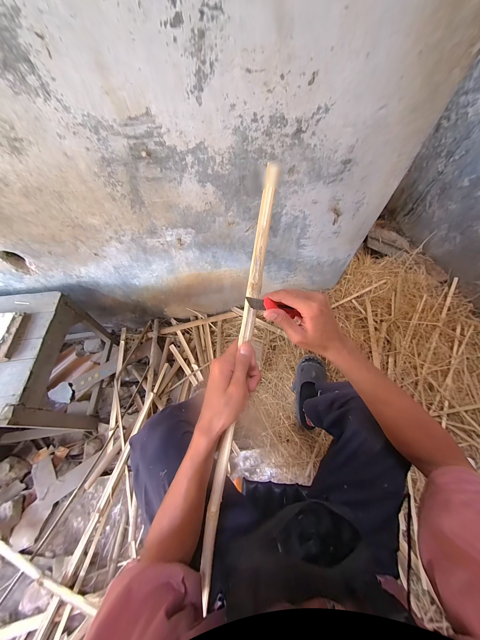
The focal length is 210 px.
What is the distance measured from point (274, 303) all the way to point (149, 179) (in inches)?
18.79

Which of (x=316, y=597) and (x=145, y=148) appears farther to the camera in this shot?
(x=145, y=148)

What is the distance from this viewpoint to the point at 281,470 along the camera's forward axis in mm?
791

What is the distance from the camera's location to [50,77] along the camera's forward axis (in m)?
0.356

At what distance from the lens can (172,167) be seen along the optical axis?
0.501 metres

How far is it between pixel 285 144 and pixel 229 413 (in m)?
0.611

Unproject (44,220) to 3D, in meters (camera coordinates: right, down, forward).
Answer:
(-0.534, -0.273, 0.561)

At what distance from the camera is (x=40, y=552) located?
683 mm

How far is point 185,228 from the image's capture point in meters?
0.655

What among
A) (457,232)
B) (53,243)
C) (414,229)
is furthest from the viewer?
(414,229)

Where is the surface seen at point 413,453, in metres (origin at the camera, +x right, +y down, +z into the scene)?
(0.279, 0.215, 0.330)

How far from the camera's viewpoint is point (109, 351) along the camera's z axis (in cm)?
100.1

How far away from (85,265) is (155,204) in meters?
0.362

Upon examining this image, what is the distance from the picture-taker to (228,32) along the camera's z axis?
346 millimetres

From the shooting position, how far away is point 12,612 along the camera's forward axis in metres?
0.628

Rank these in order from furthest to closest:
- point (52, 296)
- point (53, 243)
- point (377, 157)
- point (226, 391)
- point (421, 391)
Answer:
point (421, 391)
point (52, 296)
point (53, 243)
point (377, 157)
point (226, 391)

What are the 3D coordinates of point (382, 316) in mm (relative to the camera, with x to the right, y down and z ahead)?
(707, -15, 1020)

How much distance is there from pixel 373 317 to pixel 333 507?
2.970 ft

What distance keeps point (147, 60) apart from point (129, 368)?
1.021 metres

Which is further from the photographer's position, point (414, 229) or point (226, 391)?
point (414, 229)

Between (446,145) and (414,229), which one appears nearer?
(446,145)

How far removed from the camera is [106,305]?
3.025 feet

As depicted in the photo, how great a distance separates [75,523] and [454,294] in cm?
197.9
